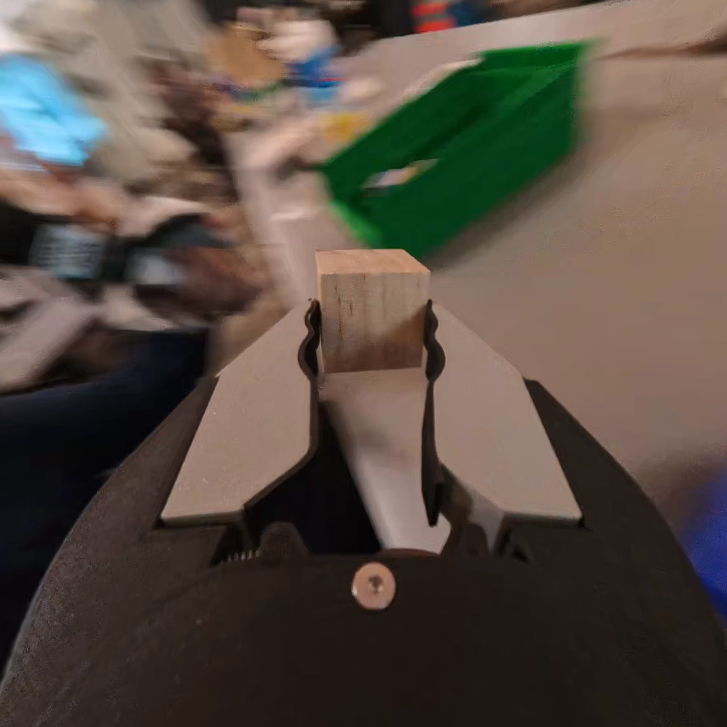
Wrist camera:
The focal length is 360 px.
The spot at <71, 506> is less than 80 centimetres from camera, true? yes
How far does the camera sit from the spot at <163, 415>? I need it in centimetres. The camera is 43.4 centimetres from the spot at <163, 415>.
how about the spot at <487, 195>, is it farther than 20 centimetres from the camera yes
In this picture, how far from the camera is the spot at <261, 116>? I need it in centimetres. Roughly 168.0 centimetres.
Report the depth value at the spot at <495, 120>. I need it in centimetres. About 34.0 centimetres.
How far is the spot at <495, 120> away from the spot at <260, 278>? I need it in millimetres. Somewhere around 2338 millimetres.
